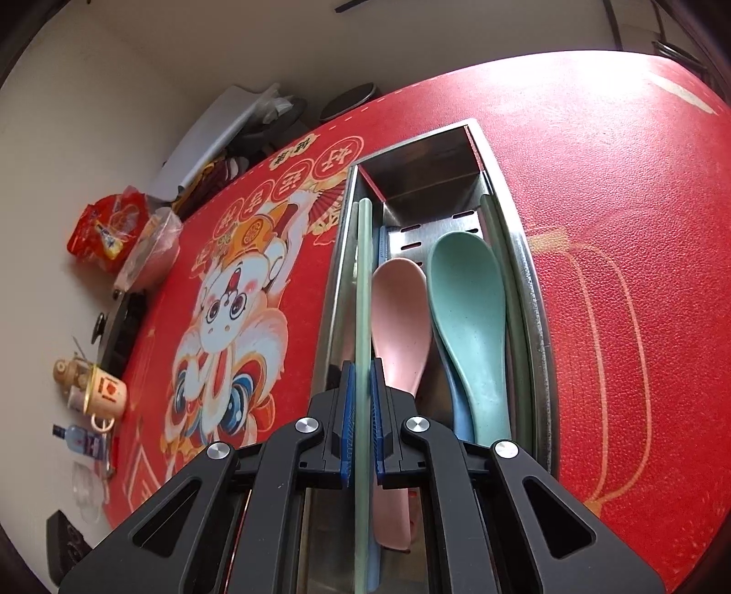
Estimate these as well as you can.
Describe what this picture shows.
A black gripper holds a pale green stick over a metal container of colourful spoons and other utensils on a red table surface decorated with a cartoon character.

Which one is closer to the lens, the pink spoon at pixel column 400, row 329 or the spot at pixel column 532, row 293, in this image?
It looks like the spot at pixel column 532, row 293 is nearer.

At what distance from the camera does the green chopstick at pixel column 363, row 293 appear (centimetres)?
Somewhere near 12.4 cm.

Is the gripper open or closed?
Nearly closed, around a pale green stick.

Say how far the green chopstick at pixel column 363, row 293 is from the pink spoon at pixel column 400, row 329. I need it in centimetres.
approx 2.9 cm

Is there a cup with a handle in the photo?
Yes, there is a cup with a handle at the left side.

